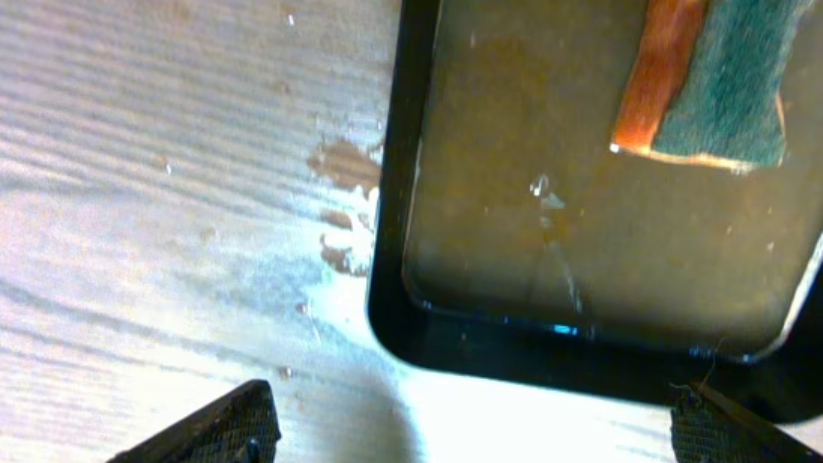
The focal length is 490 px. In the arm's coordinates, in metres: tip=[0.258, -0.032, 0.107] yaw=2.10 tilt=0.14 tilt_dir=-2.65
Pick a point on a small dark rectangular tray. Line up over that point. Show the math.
Small dark rectangular tray: at (790, 384)
Where the gripper would land: (472, 230)
Offset right in the image ≈ 0.132 m
Offset up in the image ≈ -0.059 m
Image right, in the arm's axes = (cos(yaw), sin(yaw)) = (cos(2.10), sin(2.10)) = (-0.505, 0.863)
Image up, in the arm's axes = (-sin(yaw), cos(yaw)) = (-0.863, -0.505)
Move = offset right · image right + offset up · image up = 0.132 · (-0.505, 0.863) + (-0.059) · (-0.863, -0.505) = (-0.016, 0.144) m
New position = tip + move = (0.258, -0.032) + (-0.016, 0.144) = (0.242, 0.112) m
Distance to move = √((-0.016)² + 0.144²) = 0.145 m
Lined up already (within 0.02 m)? 0.145 ≥ 0.02, so no
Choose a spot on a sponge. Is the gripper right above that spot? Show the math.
Sponge: at (717, 127)
Where the gripper would land: (472, 230)
Offset right in the image ≈ 0.079 m
Offset up in the image ≈ 0.046 m
Image right, in the arm's axes = (cos(yaw), sin(yaw)) = (cos(2.10), sin(2.10)) = (-0.505, 0.863)
Image up, in the arm's axes = (-sin(yaw), cos(yaw)) = (-0.863, -0.505)
Move = offset right · image right + offset up · image up = 0.079 · (-0.505, 0.863) + 0.046 · (-0.863, -0.505) = (-0.080, 0.045) m
New position = tip + move = (0.258, -0.032) + (-0.080, 0.045) = (0.178, 0.013) m
Distance to move = √((-0.080)² + 0.045²) = 0.092 m
Lined up (within 0.02 m)? 0.092 ≥ 0.02, so no
